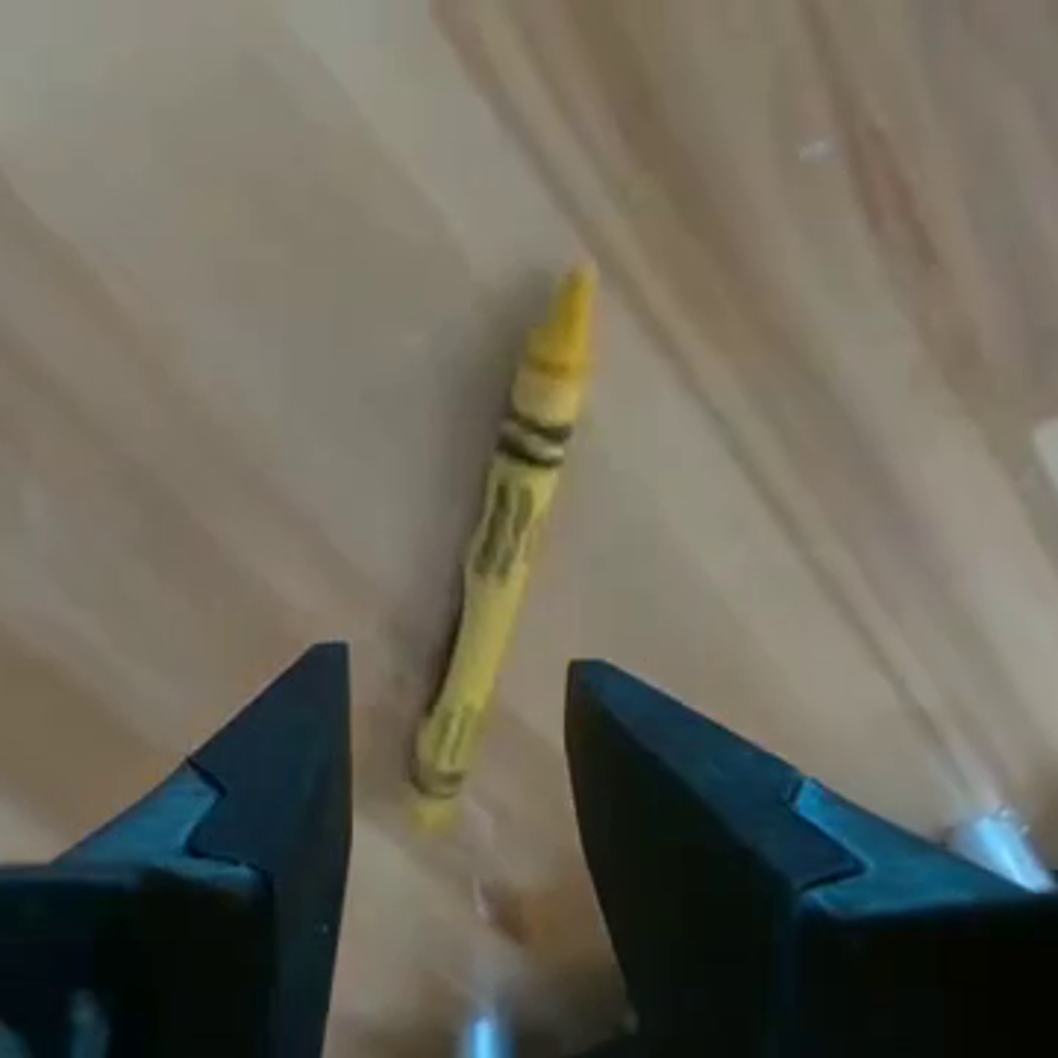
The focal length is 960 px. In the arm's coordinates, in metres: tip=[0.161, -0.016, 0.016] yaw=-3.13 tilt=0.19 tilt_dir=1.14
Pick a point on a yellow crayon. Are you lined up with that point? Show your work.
Yellow crayon: at (556, 365)
Where the gripper would land: (489, 570)
Gap right in the image ≈ 0.006 m
Gap up in the image ≈ 0.030 m
Image right, in the arm's axes = (cos(yaw), sin(yaw)) = (cos(-3.13), sin(-3.13)) = (-1.000, -0.012)
Image up, in the arm's axes = (-sin(yaw), cos(yaw)) = (0.012, -1.000)
Move = gap right × image right + gap up × image up = 0.006 × (-1.000, -0.012) + 0.030 × (0.012, -1.000) = (-0.006, -0.030) m
New position = tip + move = (0.161, -0.016) + (-0.006, -0.030) = (0.155, -0.046) m
Length of the move = √((-0.006)² + (-0.030)²) = 0.031 m
Lined up (within 0.02 m)? 0.031 ≥ 0.02, so no
